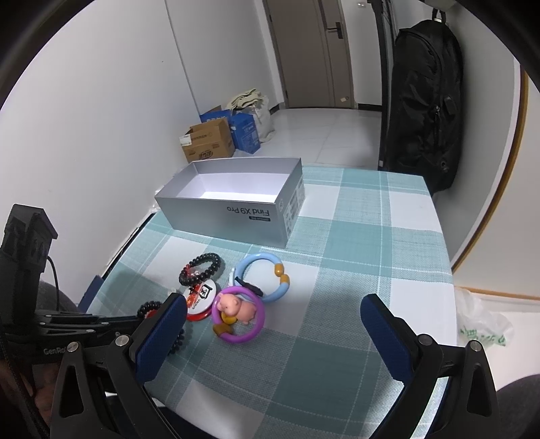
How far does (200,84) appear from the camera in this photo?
1090 mm

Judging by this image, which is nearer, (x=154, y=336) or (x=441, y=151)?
(x=154, y=336)

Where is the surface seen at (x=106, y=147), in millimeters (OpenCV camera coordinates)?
(-786, -405, 663)

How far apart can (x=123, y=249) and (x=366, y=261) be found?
1081 mm

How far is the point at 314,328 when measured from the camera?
16.0 cm

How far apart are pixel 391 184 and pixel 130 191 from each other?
1.09 m

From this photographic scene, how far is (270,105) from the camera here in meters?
2.07

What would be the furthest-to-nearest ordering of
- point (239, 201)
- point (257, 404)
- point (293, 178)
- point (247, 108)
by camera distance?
point (247, 108)
point (293, 178)
point (239, 201)
point (257, 404)

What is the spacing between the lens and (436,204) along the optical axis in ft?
1.54

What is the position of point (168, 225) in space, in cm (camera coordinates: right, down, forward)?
(-16.9, -1.4, 29.9)

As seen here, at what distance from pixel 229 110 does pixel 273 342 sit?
129.5cm

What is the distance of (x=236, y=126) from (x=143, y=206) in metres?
0.73

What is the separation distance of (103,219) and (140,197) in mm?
246

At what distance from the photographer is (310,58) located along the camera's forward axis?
1.66 metres

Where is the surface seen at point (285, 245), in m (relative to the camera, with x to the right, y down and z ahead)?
(0.011, 0.012, 0.227)

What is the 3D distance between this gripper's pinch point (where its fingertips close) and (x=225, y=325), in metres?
0.07

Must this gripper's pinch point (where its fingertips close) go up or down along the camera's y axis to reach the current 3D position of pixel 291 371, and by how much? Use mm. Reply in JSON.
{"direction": "down", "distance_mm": 71}

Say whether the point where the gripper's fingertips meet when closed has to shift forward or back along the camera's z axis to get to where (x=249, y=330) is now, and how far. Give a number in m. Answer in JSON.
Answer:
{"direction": "forward", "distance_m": 0.038}

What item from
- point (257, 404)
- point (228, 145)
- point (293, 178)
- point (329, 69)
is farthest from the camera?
point (329, 69)

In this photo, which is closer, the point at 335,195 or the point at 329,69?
the point at 335,195

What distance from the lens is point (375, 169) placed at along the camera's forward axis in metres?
1.03

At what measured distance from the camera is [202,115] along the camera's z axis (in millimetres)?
1173

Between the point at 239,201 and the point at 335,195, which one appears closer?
the point at 239,201

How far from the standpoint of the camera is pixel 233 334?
0.17 metres

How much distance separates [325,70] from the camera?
5.647ft

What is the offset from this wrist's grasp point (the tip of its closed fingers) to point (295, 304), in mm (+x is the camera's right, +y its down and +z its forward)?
(17, 26, 50)

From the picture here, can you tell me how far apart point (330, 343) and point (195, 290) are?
13.5 centimetres
